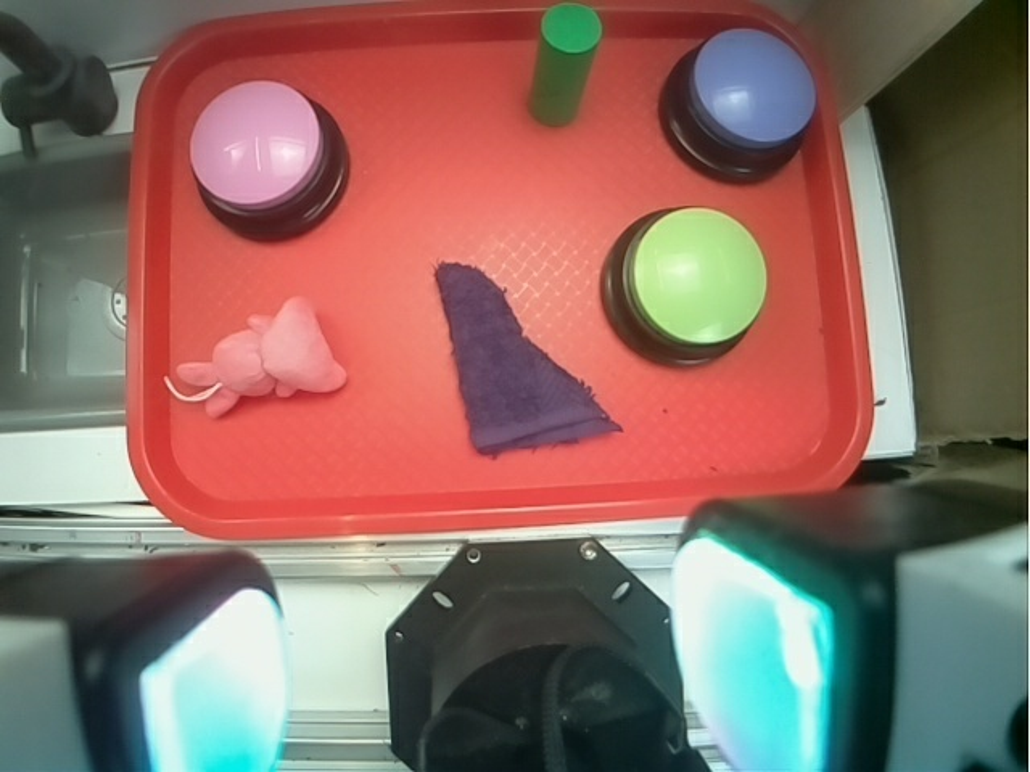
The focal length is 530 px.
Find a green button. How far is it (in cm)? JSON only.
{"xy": [696, 279], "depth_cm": 26.5}
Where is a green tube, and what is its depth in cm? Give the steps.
Location: (562, 66)
Endpoints: (536, 62), (590, 69)
Size in the image = sqrt((590 - 536)**2 + (69 - 62)**2) = 54 px
Real size ~ 2.7 cm
Distance = focal length * real size / size in the image = 530 * 2.7 / 54 = 26.5 cm
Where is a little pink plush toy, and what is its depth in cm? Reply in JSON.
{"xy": [272, 356], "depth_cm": 25.6}
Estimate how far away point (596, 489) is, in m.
0.289
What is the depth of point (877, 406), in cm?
30.6
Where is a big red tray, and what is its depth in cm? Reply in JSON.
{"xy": [483, 483], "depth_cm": 29.0}
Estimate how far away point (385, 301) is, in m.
0.294
